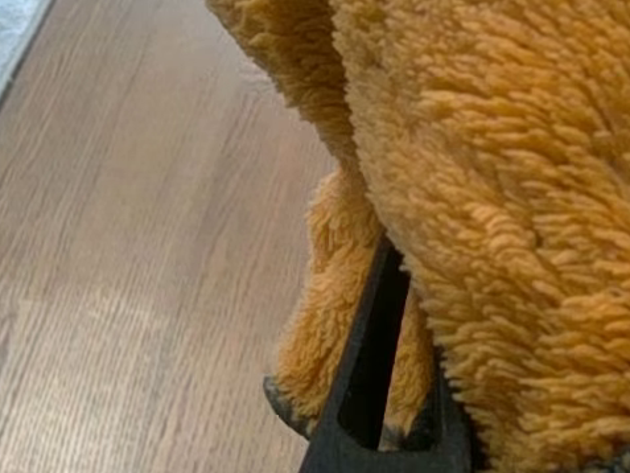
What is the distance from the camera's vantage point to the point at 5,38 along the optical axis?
1115 mm

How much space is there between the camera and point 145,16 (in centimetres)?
113.9

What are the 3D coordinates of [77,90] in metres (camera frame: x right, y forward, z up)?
(-0.278, 1.062, 0.176)

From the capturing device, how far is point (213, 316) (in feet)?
2.846

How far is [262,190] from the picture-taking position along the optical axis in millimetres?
956

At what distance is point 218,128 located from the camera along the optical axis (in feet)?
3.327

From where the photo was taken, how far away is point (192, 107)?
1.037 m

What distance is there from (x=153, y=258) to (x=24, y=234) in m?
0.140

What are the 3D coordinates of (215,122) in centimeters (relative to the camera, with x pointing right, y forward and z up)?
(-11.3, 102.0, 13.6)

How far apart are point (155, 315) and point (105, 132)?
26.0cm

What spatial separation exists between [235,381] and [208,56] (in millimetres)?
451

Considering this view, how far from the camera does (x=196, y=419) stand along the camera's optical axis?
805 millimetres

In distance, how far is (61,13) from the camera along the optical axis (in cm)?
114.6

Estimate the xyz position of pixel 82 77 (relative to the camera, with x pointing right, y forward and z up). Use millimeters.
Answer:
(-276, 1077, 195)

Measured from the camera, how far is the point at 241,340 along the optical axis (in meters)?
0.848
